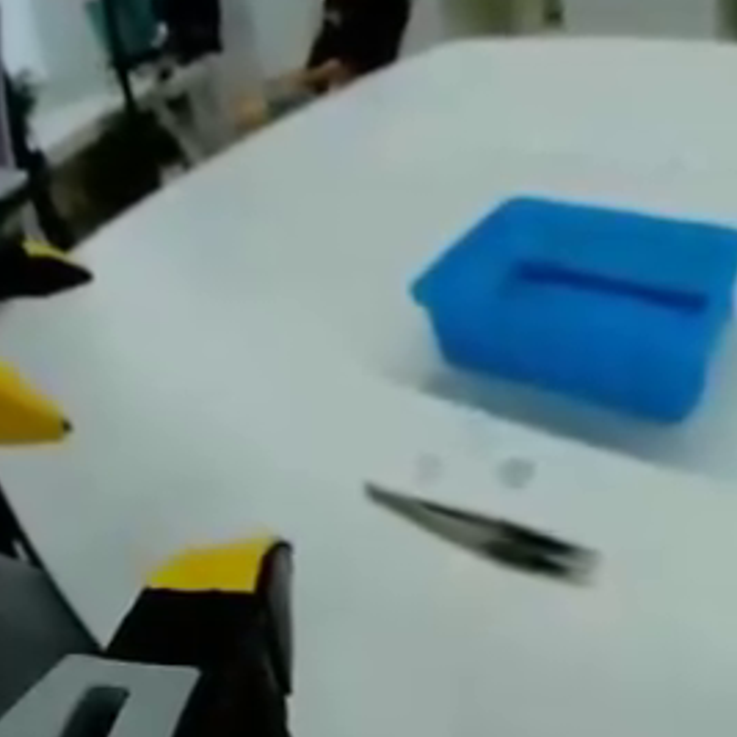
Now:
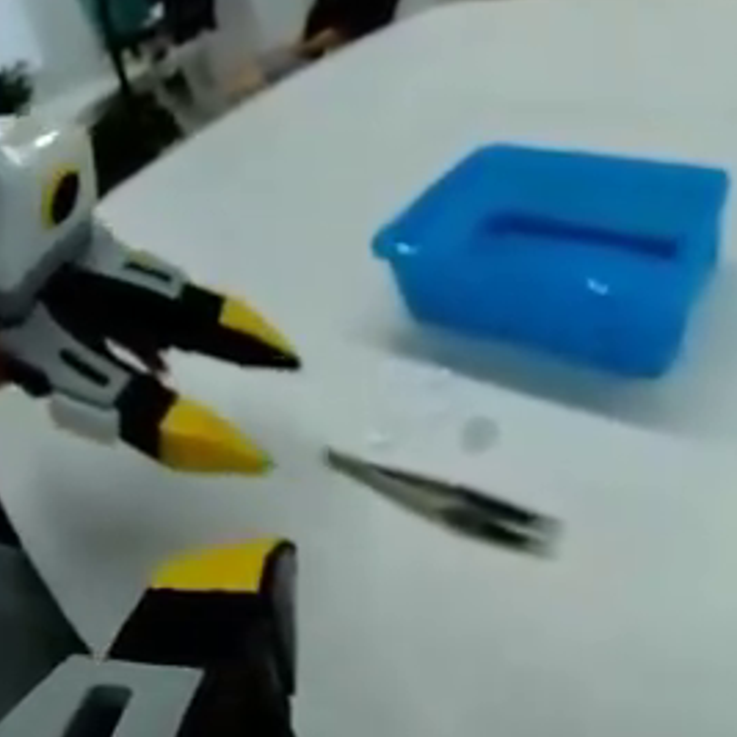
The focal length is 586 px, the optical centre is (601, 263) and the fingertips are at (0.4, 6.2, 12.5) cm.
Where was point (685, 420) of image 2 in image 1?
[706, 460]
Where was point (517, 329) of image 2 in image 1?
[550, 375]
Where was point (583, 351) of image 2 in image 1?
[612, 396]
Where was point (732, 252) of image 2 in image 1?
out of view
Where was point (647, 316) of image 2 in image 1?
[673, 364]
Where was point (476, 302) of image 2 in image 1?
[509, 348]
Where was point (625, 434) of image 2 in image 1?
[651, 473]
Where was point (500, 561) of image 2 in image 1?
[540, 589]
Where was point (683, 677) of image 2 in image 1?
[708, 692]
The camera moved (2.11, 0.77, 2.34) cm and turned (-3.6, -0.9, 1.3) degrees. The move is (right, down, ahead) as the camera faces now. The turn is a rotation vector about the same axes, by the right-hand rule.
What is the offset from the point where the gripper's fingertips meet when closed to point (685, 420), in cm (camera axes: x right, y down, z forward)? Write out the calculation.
In image 1: (706, 460)
Lens distortion: too large to triangulate
Depth ~ 25.7 cm
Right of the camera ~ 3.8 cm
Down from the camera ~ 7.1 cm
From the fingertips = (right, down, depth) - fingertips = (3.8, 7.1, 25.7) - (0.4, 6.2, 12.5) = (3.4, 0.9, 13.2) cm
Between the fingers? no
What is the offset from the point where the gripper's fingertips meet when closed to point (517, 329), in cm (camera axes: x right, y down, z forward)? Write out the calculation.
In image 1: (550, 375)
Lens distortion: small
Corrected for the turn = (550, 375) rotated by (3.6, 0.9, -1.3) degrees = (562, 338)
Parallax in x = 562 - 517 = 45 px
Pixels from centre = 562 - 601 = -39 px
Depth = (focal length * move right - pixels from centre * move ahead) / parallax = (586 * 2.11 - (-39) * 2.34) / 45 = (1236.46 - (-91.26)) / 45 = 1327.72 / 45 = 29.5 cm
Right of the camera = (x - centre x) * depth / focal length = (517 - 601) * 29.5 / 586 = -4.2 cm
Down from the camera = (y - centre y) * depth / focal length = (329 - 263) * 29.5 / 586 = 3.3 cm
From the fingertips = (right, down, depth) - fingertips = (-4.2, 3.3, 29.5) - (0.4, 6.2, 12.5) = (-4.6, -2.9, 17.0) cm
Between the fingers? no
